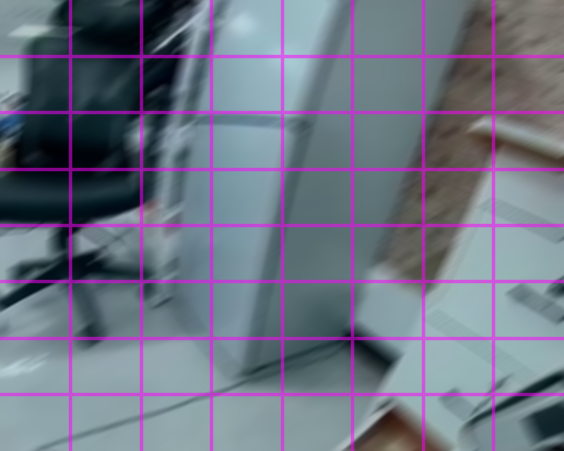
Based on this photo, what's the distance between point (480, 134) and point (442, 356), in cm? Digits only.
34
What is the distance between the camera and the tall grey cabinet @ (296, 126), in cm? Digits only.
59
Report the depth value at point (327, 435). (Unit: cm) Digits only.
56
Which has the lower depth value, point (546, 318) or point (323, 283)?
point (546, 318)
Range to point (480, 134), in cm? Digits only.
33
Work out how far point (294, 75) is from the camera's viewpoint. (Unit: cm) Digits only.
58
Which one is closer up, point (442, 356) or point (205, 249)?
point (442, 356)
